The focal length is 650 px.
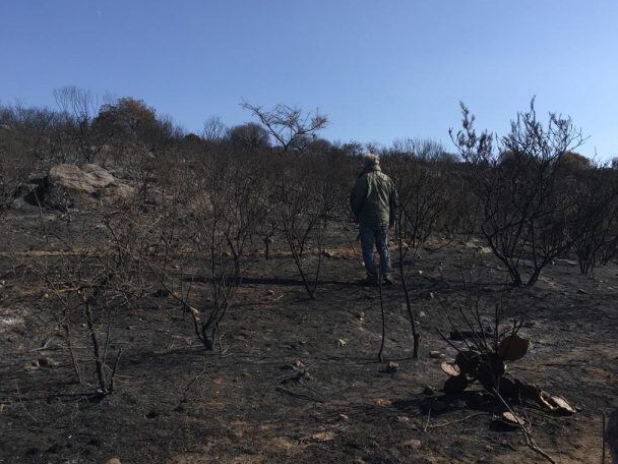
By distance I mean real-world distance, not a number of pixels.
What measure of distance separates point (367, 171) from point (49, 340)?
4.08 metres

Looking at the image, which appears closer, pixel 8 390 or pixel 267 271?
pixel 8 390

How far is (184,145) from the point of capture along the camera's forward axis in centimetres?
2080

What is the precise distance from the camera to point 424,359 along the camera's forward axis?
4933mm

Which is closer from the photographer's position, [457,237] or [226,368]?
[226,368]

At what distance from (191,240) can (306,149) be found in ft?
56.4

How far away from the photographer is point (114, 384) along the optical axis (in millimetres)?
3834

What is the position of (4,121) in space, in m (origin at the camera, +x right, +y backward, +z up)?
(-13.39, -28.24, 4.85)

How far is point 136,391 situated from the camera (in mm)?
3754

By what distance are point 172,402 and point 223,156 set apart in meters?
11.7

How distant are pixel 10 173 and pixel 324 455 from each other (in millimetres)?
11413

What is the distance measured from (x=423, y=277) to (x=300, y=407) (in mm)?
4431

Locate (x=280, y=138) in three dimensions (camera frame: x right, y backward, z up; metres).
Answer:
(-1.07, -23.96, 3.43)

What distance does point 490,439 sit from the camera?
3.37 meters

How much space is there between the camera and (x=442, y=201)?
37.8 ft

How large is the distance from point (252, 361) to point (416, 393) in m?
1.16

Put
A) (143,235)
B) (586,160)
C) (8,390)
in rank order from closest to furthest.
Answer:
1. (8,390)
2. (143,235)
3. (586,160)

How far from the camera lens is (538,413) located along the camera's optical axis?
12.3 feet

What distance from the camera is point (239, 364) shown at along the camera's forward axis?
14.4 feet

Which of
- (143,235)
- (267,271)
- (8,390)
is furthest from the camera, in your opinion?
(267,271)

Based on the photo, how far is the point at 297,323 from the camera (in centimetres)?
569

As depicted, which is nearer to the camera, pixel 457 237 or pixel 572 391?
pixel 572 391

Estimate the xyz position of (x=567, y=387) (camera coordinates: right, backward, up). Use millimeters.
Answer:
(1726, -4337, -1036)
